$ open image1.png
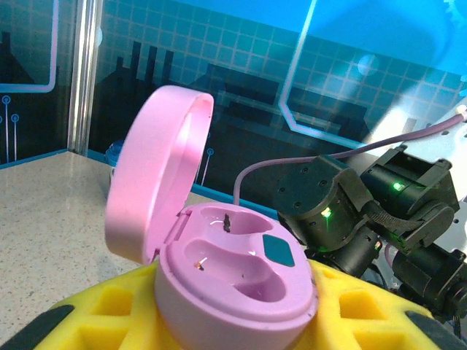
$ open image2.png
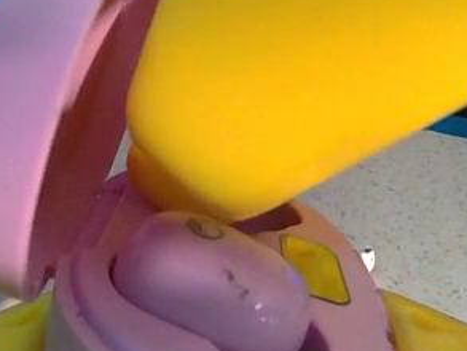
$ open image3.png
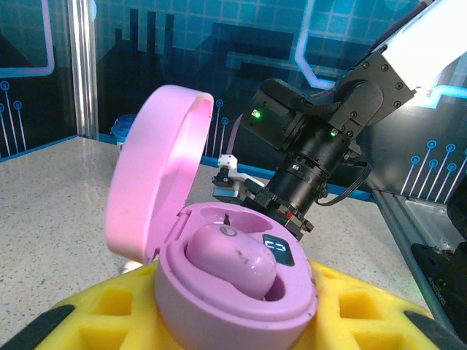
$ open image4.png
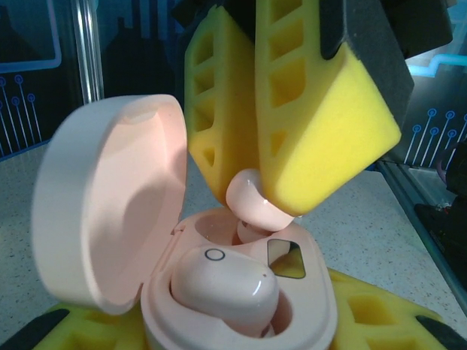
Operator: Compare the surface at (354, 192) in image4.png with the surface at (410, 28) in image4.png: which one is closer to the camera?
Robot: The surface at (410, 28) in image4.png.
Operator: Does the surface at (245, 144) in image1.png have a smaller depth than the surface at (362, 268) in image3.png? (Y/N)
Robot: N.
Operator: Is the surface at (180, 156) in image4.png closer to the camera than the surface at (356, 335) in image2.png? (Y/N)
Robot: N.
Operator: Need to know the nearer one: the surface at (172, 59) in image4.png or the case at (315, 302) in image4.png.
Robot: The case at (315, 302) in image4.png.
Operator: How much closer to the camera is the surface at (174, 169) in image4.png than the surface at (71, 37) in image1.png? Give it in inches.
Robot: 22.8 in.
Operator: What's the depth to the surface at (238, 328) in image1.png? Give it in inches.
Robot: 2.0 in.
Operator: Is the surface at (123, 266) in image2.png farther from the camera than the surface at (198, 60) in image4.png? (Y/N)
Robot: N.
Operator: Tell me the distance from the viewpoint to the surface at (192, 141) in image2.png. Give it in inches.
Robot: 2.2 in.
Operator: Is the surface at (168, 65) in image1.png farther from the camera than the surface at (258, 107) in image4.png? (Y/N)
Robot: Y.
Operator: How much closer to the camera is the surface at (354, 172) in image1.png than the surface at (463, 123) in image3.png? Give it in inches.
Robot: 13.2 in.
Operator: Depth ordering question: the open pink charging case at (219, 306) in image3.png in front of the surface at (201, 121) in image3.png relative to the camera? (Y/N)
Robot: Y.
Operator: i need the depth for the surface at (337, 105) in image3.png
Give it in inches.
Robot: 11.4 in.
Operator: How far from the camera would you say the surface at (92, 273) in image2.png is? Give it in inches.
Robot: 2.6 in.
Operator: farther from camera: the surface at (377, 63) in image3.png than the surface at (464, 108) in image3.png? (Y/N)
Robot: N.
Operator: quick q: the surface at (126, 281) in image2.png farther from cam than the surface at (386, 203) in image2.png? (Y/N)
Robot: N.
